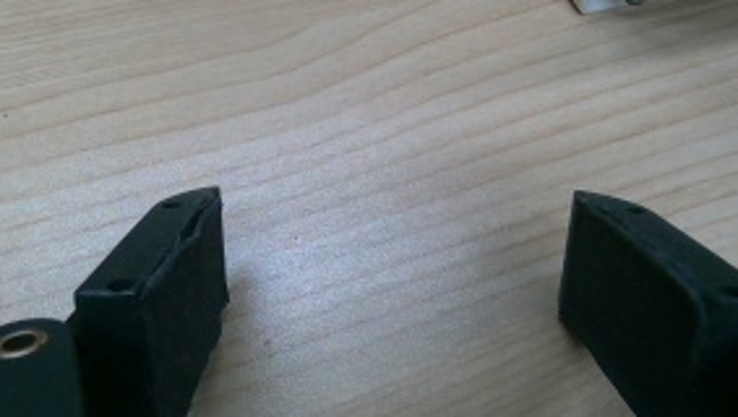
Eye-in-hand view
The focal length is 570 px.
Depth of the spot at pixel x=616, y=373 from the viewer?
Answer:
~7.9 cm
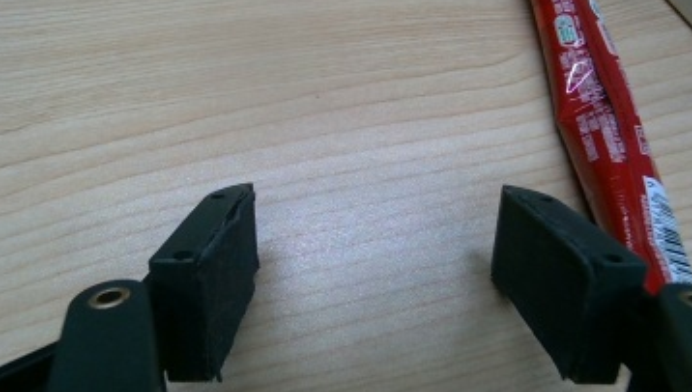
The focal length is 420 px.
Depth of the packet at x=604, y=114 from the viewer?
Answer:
~12.2 cm
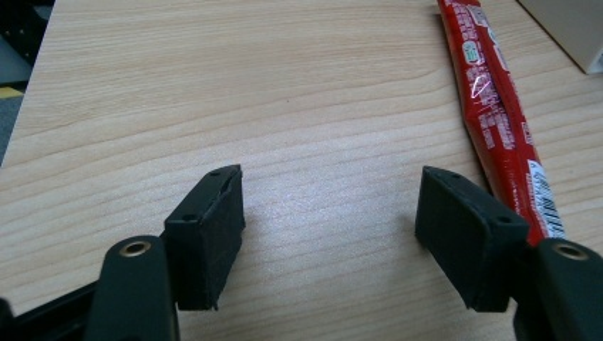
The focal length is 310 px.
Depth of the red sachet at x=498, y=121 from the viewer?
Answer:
~11.9 cm
